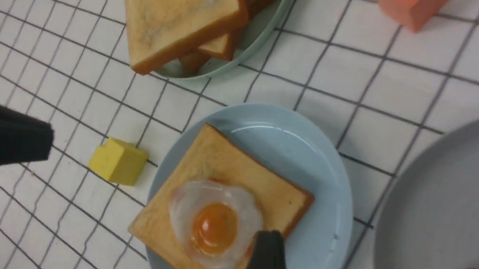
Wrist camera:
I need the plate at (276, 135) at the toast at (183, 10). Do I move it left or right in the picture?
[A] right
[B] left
[B]
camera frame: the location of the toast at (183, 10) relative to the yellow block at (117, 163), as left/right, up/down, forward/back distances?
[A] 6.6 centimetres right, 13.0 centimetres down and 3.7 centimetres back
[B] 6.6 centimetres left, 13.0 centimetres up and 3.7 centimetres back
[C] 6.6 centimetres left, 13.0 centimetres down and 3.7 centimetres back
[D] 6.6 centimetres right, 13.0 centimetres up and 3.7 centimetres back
[D]
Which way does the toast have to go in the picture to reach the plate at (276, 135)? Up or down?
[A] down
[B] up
[A]
